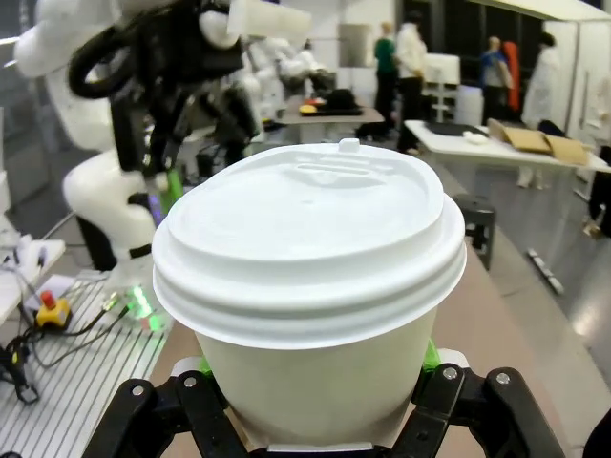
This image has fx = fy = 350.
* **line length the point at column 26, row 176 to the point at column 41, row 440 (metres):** 3.42
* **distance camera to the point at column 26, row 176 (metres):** 2.71
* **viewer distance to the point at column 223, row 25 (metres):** 0.21
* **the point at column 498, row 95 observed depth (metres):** 4.51
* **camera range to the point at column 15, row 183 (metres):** 2.58
